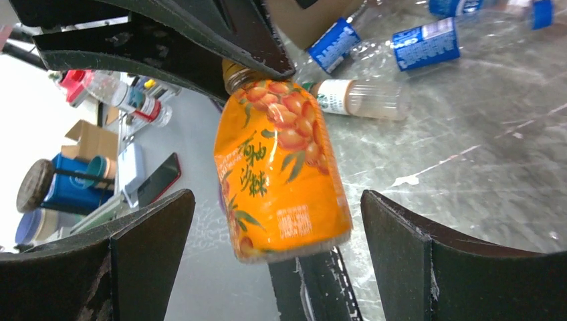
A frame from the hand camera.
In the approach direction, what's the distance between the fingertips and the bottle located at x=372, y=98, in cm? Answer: 24.0 cm more.
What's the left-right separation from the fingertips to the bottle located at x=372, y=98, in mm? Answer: 121 mm right, roughly.
